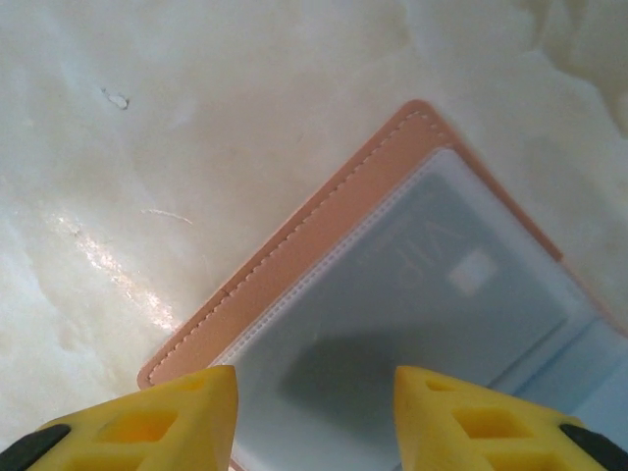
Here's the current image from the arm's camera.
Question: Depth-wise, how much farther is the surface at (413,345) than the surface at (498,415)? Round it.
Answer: 3 centimeters

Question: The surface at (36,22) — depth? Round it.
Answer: 10 centimeters

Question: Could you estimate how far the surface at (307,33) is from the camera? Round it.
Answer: 10 centimeters

